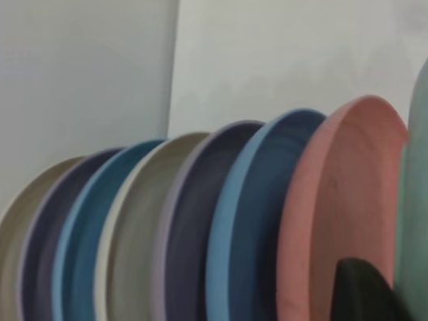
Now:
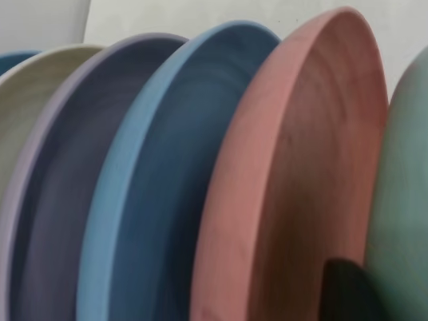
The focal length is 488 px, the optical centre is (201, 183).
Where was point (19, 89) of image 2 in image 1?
[147, 173]
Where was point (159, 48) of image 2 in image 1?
[237, 132]
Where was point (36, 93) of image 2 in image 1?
[157, 173]
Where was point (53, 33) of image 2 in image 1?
[145, 111]
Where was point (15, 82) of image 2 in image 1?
[145, 169]
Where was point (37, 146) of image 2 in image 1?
[171, 213]
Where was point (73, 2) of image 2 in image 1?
[158, 85]
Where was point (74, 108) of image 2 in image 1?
[189, 185]
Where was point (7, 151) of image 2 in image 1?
[144, 215]
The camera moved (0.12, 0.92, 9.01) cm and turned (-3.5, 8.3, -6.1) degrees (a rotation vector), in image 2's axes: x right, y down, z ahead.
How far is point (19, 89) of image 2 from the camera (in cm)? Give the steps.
Match in image 1: (147, 173)
Lens distortion: small
Corrected for the turn = (147, 173) rotated by (3.5, -8.3, 6.1) degrees = (77, 133)
Disparity in x = 77 - 19 = 58 px
Pixels from centre = 77 - 201 = -124 px
Depth = (focal length * move right - pixels from centre * move ahead) / disparity = (488 * 0.12 - (-124) * 9.01) / 58 = (58.56 - (-1117.24)) / 58 = 1175.8 / 58 = 20.3 cm
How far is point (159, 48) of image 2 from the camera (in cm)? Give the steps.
Match in image 1: (237, 132)
Lens distortion: small
Corrected for the turn = (237, 132) rotated by (3.5, -8.3, 6.1) degrees = (173, 102)
Disparity in y = 102 - 48 = 54 px
Pixels from centre = 102 - 183 = -81 px
Depth = (focal length * move down - pixels from centre * move ahead) / disparity = (488 * 0.92 - (-81) * 9.01) / 54 = (448.96 - (-729.81)) / 54 = 1178.77 / 54 = 21.8 cm
